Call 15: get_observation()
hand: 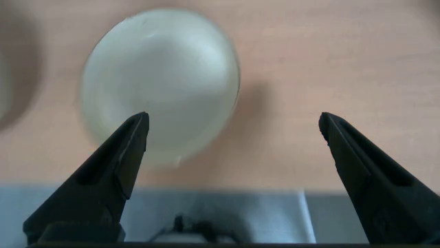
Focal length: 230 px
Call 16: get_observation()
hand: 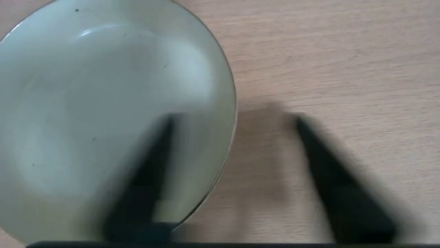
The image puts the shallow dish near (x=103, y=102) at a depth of 149 mm.
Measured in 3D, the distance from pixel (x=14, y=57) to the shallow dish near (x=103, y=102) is 58 mm.
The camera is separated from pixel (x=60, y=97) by 148 mm.
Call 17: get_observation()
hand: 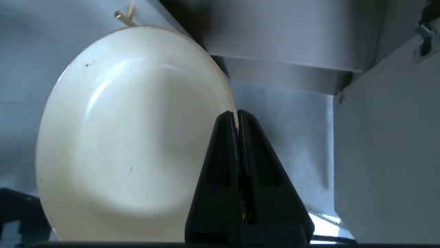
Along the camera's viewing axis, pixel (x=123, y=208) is 164 mm out.
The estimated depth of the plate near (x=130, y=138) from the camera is 170 mm.
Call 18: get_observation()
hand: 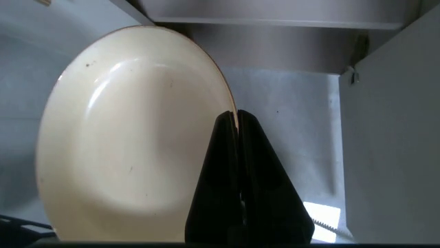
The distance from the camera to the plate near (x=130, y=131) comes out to 164 mm.
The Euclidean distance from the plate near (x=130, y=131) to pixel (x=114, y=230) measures 69 mm.
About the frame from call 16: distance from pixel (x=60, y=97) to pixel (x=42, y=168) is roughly 46 mm
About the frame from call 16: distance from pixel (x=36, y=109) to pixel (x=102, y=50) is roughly 58 mm
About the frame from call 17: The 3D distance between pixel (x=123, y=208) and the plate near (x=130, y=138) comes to 52 mm.
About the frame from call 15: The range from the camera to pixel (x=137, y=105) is 218 mm.
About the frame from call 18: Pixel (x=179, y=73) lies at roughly 155 mm from the camera.
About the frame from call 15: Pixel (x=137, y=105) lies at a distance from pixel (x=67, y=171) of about 94 mm.
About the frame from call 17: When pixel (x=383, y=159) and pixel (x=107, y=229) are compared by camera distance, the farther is pixel (x=383, y=159).
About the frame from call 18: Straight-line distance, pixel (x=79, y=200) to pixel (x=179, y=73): 111 mm.
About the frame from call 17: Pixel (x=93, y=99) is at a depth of 176 mm.
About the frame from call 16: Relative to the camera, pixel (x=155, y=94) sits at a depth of 148 mm.
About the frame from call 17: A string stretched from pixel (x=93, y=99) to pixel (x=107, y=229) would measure 98 mm.
